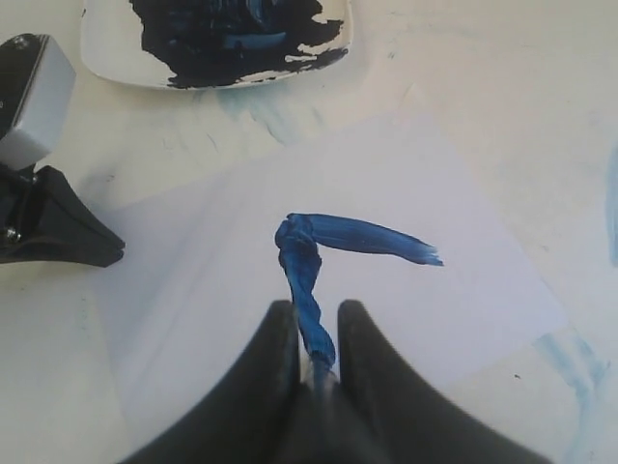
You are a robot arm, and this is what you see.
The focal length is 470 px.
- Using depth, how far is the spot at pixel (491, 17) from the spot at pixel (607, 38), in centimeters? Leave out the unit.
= 10.8
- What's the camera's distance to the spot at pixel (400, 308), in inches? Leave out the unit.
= 13.2
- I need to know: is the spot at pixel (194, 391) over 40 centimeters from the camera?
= no
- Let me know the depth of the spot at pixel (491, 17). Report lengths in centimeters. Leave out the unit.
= 45.6
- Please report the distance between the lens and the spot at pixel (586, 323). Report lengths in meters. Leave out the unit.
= 0.334
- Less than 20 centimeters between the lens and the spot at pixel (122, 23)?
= no
